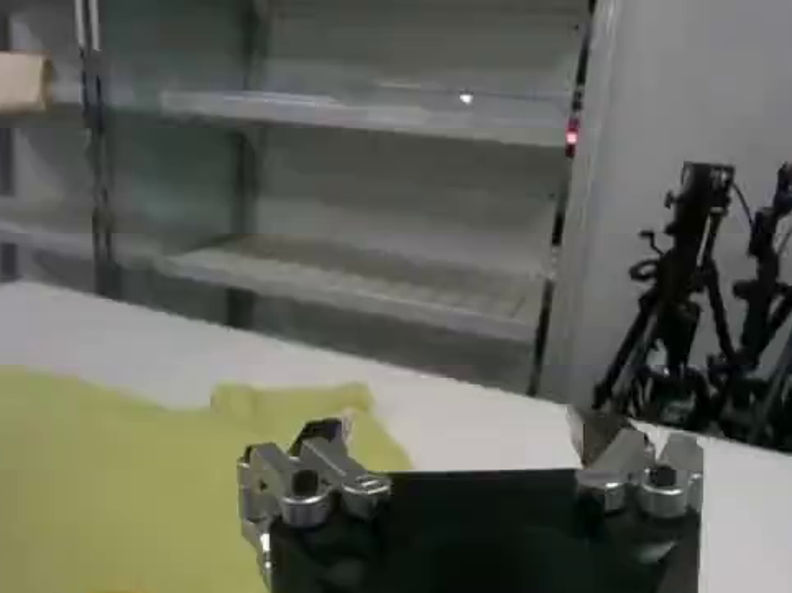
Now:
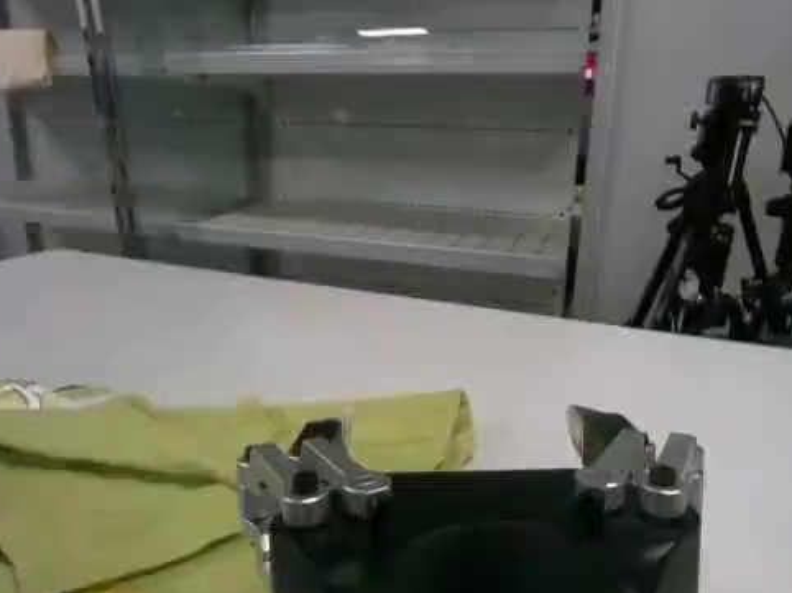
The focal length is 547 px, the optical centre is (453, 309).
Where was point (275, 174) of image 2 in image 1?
[260, 214]
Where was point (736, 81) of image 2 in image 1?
[709, 169]
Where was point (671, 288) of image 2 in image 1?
[640, 358]
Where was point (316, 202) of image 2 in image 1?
[297, 244]
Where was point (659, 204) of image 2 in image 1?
[633, 274]
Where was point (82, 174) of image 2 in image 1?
[65, 196]
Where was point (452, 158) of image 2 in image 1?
[436, 213]
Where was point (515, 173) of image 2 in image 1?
[495, 232]
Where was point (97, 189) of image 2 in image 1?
[77, 213]
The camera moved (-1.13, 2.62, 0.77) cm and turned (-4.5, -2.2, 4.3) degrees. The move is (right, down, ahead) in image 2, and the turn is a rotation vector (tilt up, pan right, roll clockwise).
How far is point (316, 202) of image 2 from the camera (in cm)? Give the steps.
Same point in image 1: (297, 244)
Lens distortion: small
Corrected for the turn = (297, 244) rotated by (4.5, 2.2, -4.3) degrees = (312, 212)
Disparity in y = 212 - 202 = 10 px
Pixels from centre = 212 - 309 = -97 px
Depth = (focal length * move down - pixels from centre * move ahead) / disparity = (547 * 2.62 - (-97) * 0.77) / 10 = (1433.14 - (-74.69)) / 10 = 1507.83 / 10 = 150.8 cm
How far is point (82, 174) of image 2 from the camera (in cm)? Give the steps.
Same point in image 1: (65, 196)
Lens distortion: small
Corrected for the turn = (65, 196) rotated by (4.5, 2.2, -4.3) degrees = (81, 183)
Disparity in y = 183 - 174 = 9 px, too small to triangulate
Depth by eye ≈ 175.8 cm
